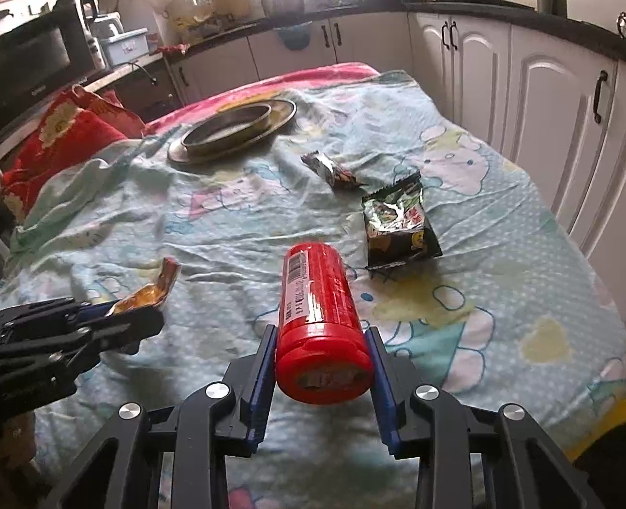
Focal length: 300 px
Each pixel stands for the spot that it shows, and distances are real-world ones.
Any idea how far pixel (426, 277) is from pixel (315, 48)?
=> My estimate is 150.4cm.
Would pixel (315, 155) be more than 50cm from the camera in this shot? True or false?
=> false
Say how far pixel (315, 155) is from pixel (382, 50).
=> Approximately 140.7cm.
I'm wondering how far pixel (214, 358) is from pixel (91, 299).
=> 15.6cm or so.
